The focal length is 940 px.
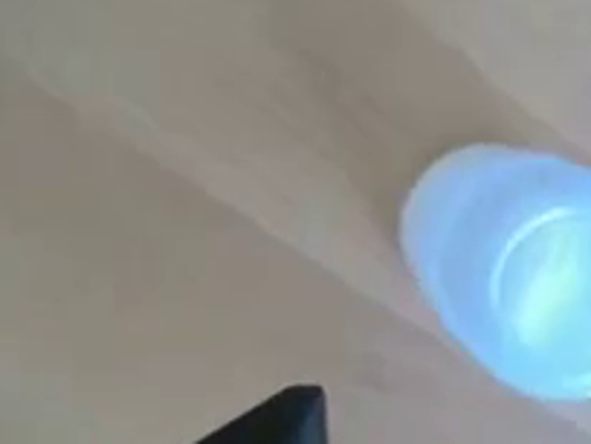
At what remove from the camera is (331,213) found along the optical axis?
7.21 inches

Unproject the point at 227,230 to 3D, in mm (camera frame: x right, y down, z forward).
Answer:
(-12, 2, 183)

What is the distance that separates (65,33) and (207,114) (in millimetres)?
27

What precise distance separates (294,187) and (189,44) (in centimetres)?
3.1

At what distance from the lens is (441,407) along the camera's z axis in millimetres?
189

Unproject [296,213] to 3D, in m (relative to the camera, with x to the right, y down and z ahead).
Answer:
(0.001, -0.002, 0.183)

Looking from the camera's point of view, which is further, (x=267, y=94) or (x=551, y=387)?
(x=267, y=94)

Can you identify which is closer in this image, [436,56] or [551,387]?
[551,387]

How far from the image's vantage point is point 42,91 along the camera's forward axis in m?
0.180

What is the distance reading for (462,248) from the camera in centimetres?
14.0

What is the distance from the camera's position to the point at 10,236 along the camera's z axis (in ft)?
0.602

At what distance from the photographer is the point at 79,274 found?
18.4 centimetres

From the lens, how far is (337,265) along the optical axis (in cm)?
18.5

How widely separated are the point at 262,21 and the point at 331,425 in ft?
0.258

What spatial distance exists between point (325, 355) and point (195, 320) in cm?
2.6

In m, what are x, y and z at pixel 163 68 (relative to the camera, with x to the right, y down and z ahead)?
(-0.023, -0.027, 0.179)

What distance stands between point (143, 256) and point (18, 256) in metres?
0.022

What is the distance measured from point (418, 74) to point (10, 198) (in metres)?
0.077

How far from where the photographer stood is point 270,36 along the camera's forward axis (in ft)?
0.585

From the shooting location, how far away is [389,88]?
0.590 feet
